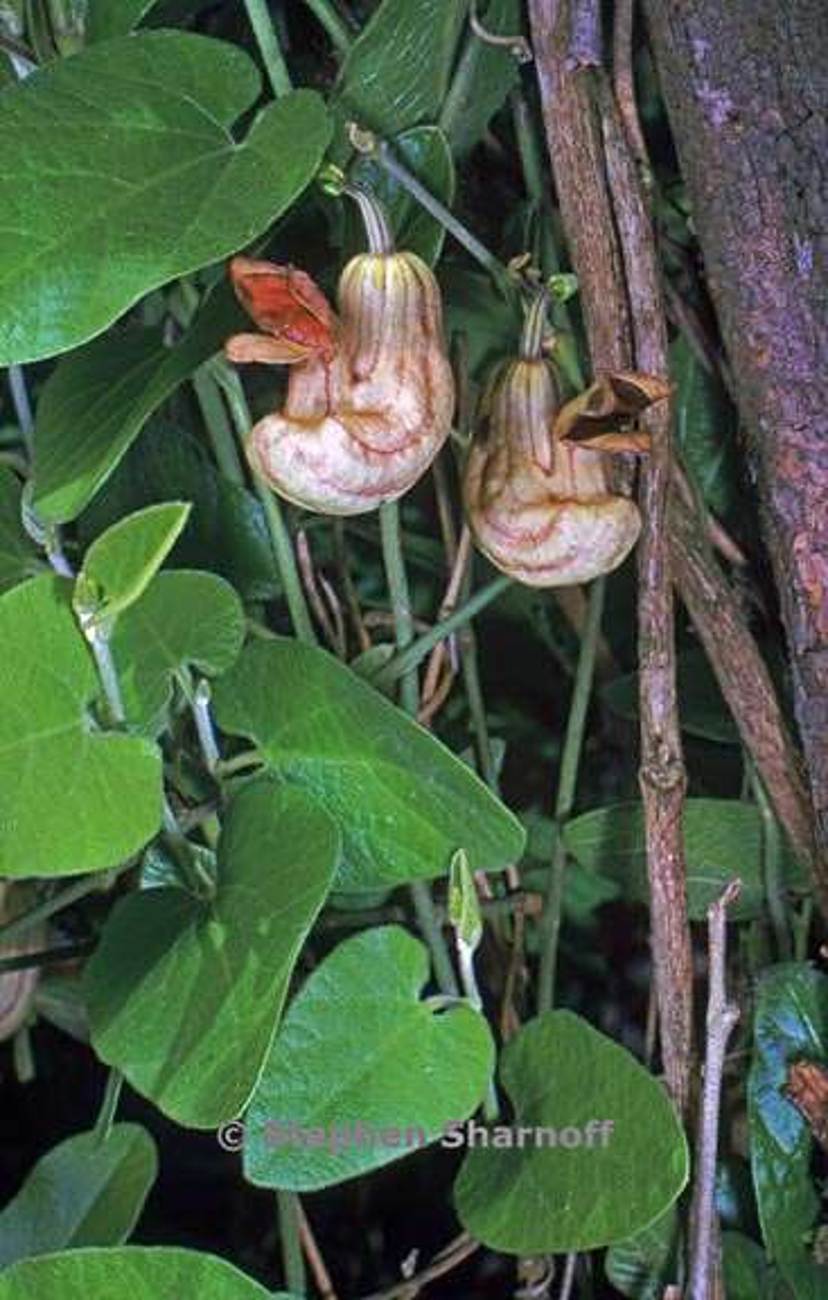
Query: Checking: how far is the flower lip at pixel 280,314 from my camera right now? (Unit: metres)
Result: 0.412 metres
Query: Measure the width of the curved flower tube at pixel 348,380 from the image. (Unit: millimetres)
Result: 32 millimetres
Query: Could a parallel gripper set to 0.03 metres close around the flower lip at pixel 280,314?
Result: yes
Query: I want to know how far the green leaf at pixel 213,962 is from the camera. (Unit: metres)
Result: 0.427 metres
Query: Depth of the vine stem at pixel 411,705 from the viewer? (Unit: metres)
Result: 0.492 metres
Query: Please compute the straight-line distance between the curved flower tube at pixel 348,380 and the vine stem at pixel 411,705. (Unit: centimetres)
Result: 8.3 centimetres
